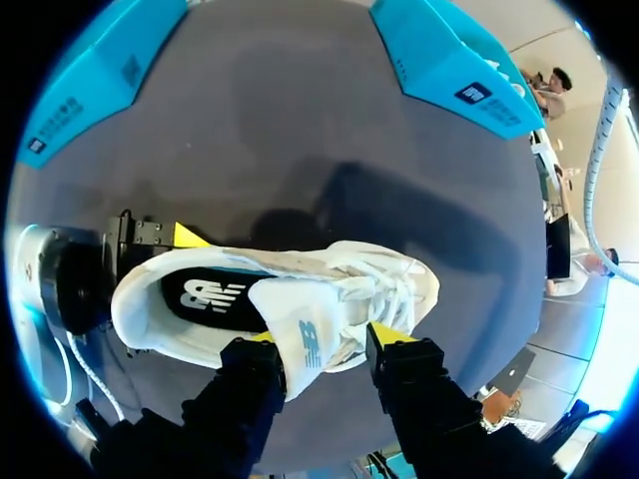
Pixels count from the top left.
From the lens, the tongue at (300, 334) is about 4 inches away.
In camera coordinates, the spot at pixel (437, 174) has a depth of 11 inches.
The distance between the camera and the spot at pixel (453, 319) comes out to 11 inches.
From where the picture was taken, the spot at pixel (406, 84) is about 9 inches away.
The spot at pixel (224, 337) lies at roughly 6 inches from the camera.
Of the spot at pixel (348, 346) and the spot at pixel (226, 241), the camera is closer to the spot at pixel (348, 346).
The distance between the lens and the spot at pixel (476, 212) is 12 inches.
